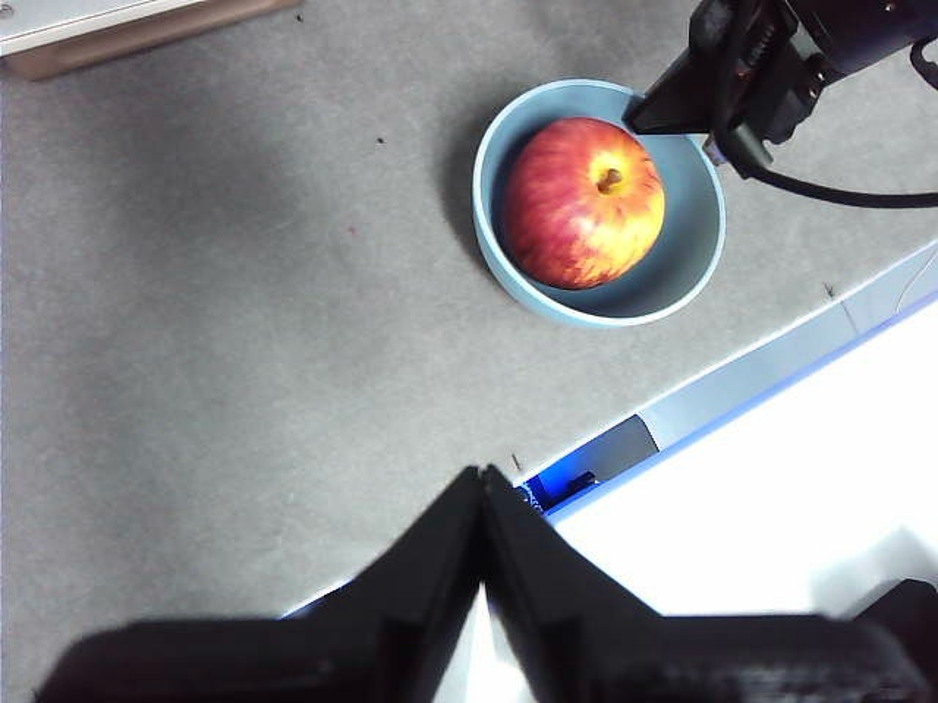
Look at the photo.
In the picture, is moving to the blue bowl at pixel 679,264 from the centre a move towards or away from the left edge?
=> Away from.
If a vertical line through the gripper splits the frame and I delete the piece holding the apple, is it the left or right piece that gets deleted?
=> Right.
